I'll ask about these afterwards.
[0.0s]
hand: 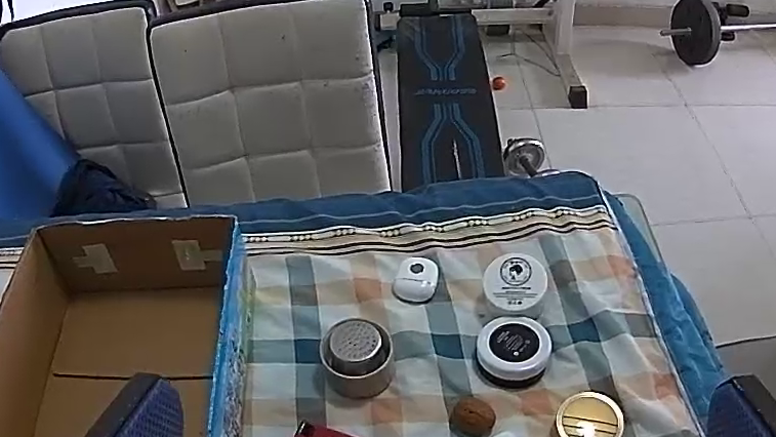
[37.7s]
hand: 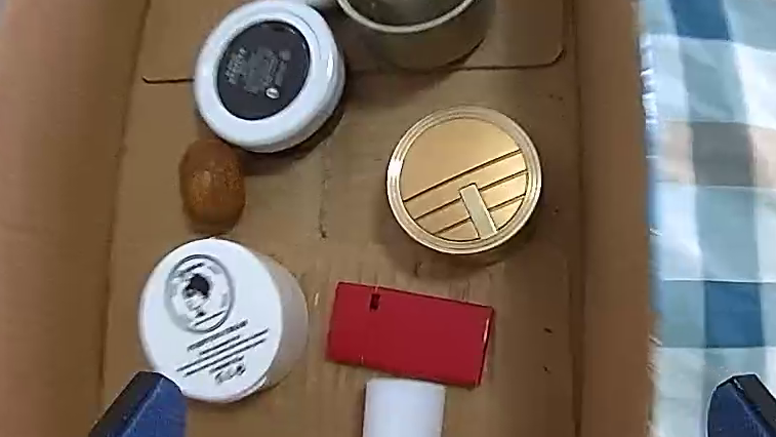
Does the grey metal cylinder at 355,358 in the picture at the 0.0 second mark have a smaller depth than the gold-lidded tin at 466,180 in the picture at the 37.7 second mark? No.
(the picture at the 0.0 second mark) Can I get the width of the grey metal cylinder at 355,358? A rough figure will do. ~68 mm.
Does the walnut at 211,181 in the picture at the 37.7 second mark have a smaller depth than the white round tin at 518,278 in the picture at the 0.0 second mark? Yes.
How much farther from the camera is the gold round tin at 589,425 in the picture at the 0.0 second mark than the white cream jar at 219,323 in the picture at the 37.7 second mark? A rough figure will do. 295 mm.
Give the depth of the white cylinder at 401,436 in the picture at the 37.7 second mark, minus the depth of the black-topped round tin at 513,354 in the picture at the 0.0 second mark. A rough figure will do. -362 mm.
